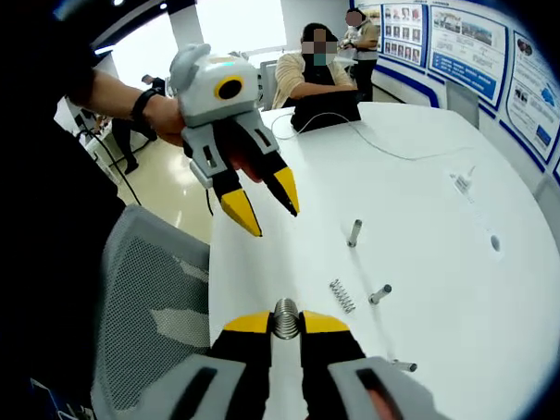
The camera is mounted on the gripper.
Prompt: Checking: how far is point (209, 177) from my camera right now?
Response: 16.7 cm

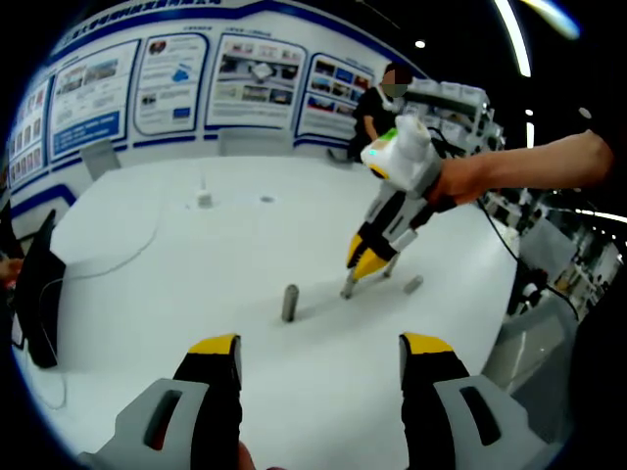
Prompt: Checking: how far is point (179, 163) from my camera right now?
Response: 73.8 cm

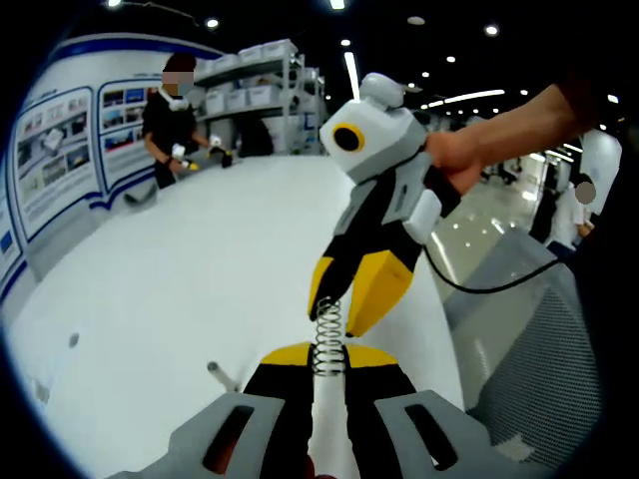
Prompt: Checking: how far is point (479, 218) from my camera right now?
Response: 254.8 cm

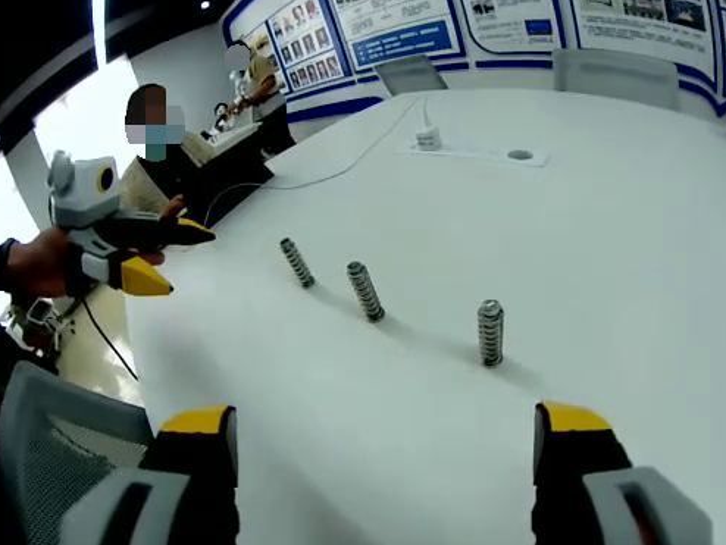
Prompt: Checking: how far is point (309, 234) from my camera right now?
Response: 41.2 cm

